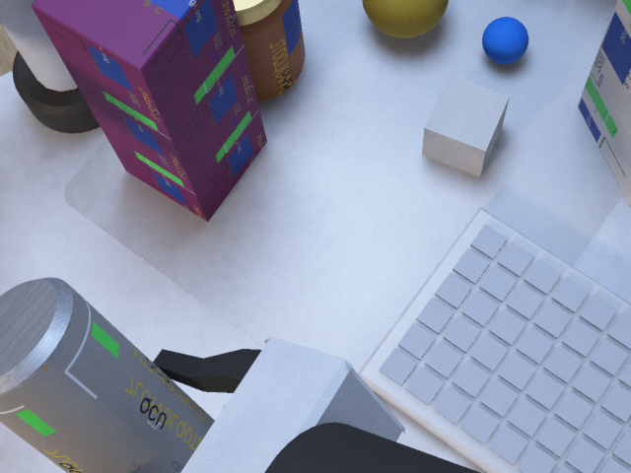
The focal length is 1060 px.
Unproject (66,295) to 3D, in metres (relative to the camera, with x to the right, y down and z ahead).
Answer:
(-0.089, 0.021, 0.379)

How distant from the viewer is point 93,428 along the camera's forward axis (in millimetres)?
382

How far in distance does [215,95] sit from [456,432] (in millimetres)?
233

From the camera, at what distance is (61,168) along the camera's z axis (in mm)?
690

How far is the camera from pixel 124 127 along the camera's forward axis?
1.938ft

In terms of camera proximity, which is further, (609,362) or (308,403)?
(609,362)

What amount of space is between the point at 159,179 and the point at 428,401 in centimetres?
21.1

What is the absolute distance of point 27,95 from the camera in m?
0.67

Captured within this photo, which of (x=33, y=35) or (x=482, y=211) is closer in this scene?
(x=33, y=35)

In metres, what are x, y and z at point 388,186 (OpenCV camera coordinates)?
(0.047, -0.032, 0.672)

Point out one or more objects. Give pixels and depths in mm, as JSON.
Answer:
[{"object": "box", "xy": [165, 90], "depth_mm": 516}, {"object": "cube", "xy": [464, 125], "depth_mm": 639}, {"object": "ball", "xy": [505, 39], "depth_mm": 670}]

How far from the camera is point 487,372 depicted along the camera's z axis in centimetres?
61.3

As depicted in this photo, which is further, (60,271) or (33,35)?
(60,271)

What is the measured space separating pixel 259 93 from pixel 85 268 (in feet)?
0.52

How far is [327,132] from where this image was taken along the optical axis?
687mm

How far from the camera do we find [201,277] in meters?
0.66

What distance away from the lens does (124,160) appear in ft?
2.17

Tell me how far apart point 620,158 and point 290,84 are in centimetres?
21.4
